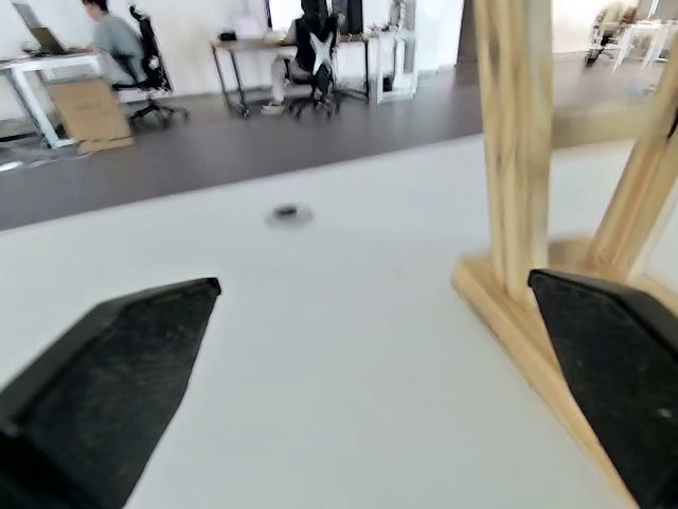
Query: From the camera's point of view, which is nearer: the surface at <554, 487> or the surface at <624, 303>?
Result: surface at <624, 303>
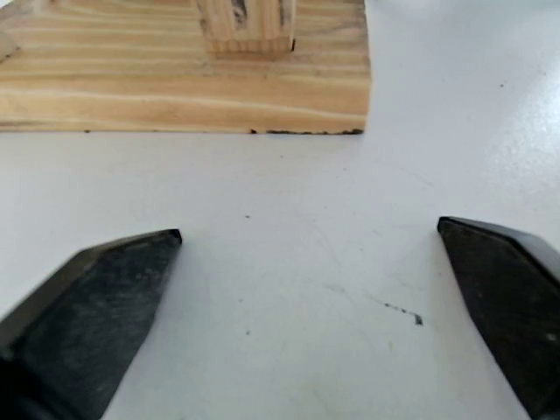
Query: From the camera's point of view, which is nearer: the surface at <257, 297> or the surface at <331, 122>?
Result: surface at <257, 297>
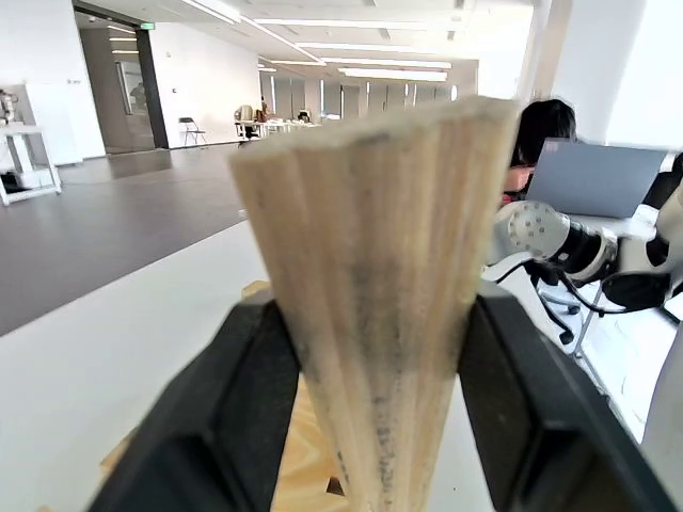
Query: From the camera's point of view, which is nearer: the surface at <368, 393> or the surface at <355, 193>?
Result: surface at <355, 193>
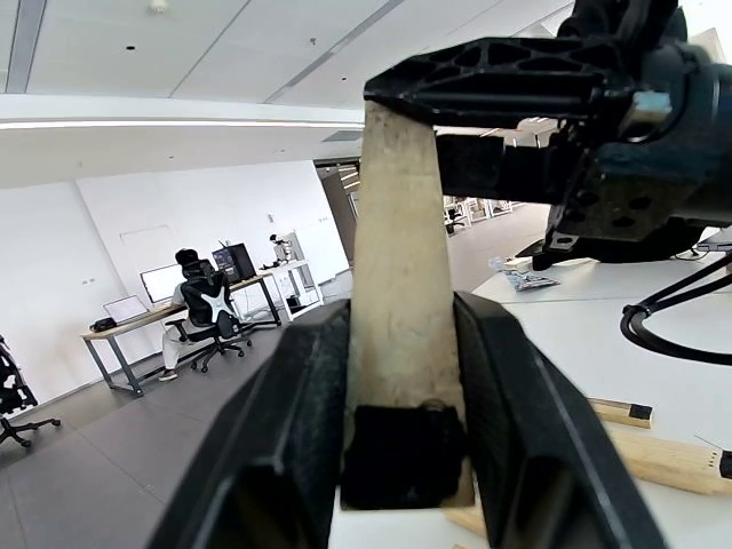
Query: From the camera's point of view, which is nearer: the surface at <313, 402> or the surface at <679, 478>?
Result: surface at <313, 402>
